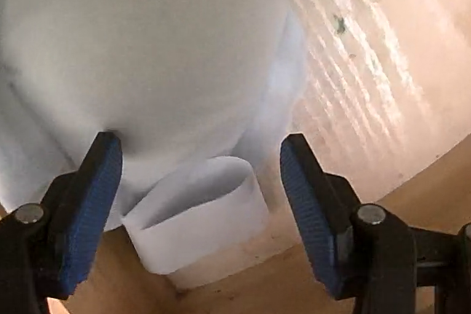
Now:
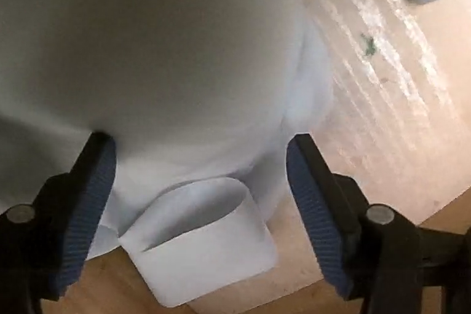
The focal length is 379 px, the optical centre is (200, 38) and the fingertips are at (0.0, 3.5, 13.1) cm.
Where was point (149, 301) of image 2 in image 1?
[137, 268]
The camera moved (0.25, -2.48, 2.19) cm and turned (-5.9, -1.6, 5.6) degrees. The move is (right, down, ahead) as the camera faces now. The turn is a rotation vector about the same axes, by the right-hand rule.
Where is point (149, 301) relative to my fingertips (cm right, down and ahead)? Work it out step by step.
Same point in image 1: (137, 268)
Lens distortion: too large to triangulate
Depth ≈ 13.8 cm
Right of the camera ≈ -2.3 cm
Down from the camera ≈ 11.7 cm
From the fingertips = (right, down, depth) − fingertips = (-2.3, 11.7, 13.8) − (0.0, 3.5, 13.1) = (-2.3, 8.2, 0.7) cm
Would closing now pinch that exact spot? no
